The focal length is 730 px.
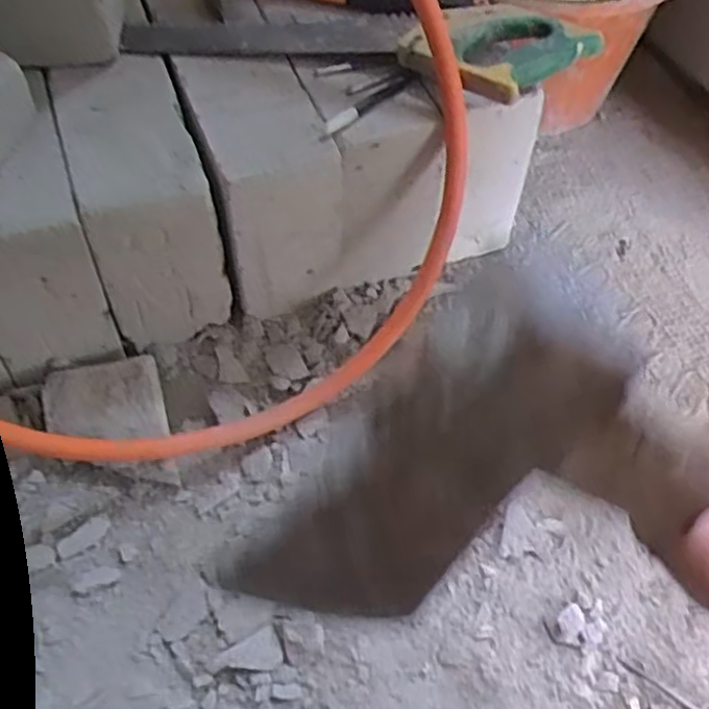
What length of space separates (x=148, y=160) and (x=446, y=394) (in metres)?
0.51

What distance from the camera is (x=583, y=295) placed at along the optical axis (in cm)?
77.1

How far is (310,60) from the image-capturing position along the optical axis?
66.8cm

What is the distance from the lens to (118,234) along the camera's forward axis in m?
0.59

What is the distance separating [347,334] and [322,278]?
0.06 meters

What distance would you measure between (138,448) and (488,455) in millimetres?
481

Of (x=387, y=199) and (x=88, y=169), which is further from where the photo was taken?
(x=387, y=199)

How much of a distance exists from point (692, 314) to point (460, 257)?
9.94 inches

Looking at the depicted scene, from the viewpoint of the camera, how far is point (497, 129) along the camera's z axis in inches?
26.54

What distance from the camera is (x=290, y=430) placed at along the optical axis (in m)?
0.67

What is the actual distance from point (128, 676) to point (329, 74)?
20.71 inches

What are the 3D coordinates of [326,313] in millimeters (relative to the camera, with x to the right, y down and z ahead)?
(-27, -41, 723)

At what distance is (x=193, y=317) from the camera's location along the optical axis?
0.70 meters

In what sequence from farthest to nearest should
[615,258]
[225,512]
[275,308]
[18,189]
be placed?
[615,258]
[275,308]
[225,512]
[18,189]

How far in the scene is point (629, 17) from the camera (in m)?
0.78

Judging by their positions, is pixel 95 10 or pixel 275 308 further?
pixel 275 308

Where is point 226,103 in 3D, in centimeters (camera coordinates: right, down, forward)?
(-10.9, -21.4, 62.5)

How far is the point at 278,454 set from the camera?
656 mm

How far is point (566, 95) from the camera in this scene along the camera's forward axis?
2.883 ft

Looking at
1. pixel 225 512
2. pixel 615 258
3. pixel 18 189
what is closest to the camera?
pixel 18 189

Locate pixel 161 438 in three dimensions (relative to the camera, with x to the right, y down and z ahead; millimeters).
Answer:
(-167, 72, 634)

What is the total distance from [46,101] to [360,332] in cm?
34.9
